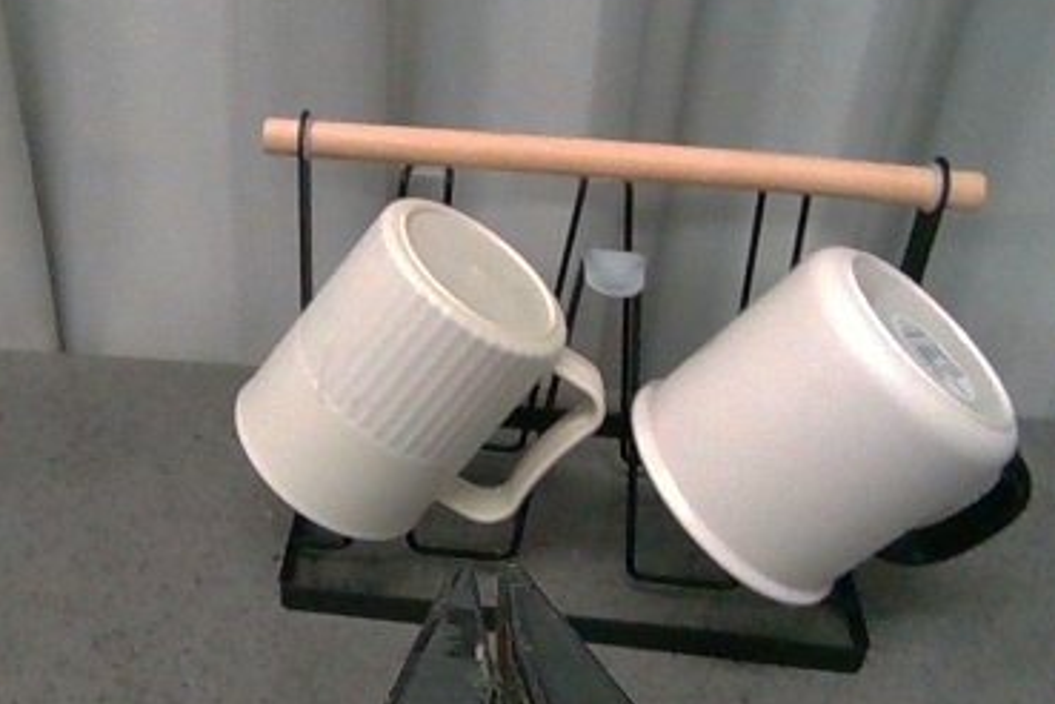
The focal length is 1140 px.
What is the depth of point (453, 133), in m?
0.410
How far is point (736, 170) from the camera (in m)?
0.395
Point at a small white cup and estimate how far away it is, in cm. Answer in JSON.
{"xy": [436, 327], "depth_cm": 35.3}
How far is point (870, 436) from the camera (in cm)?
33.9
